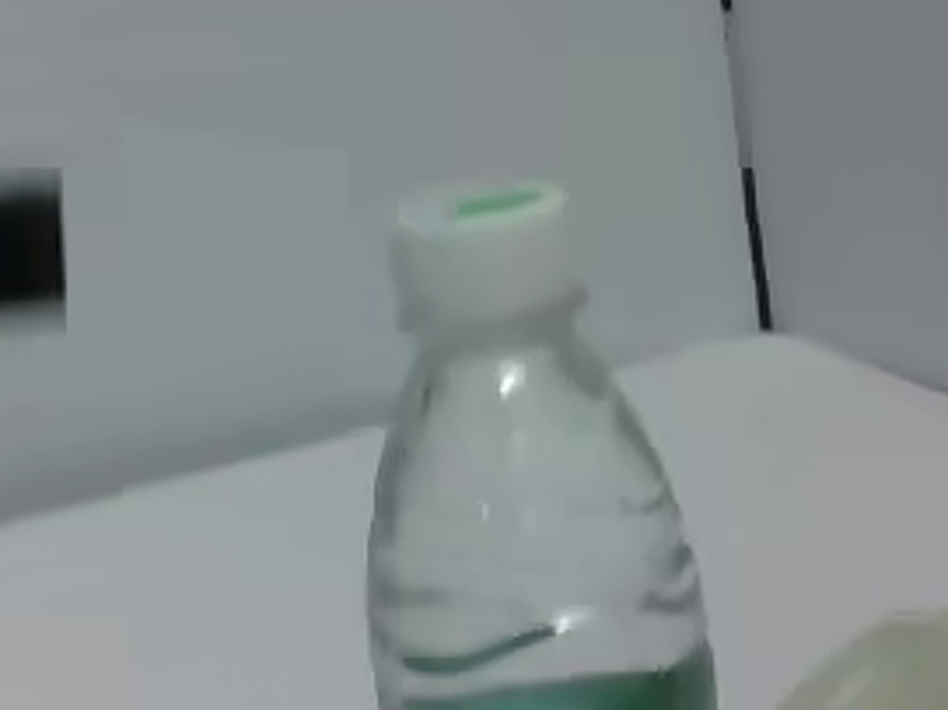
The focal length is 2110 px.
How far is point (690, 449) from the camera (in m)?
0.74
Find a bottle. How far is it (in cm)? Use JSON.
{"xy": [540, 676], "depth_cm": 35.4}
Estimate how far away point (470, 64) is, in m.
0.82
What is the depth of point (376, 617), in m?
0.37
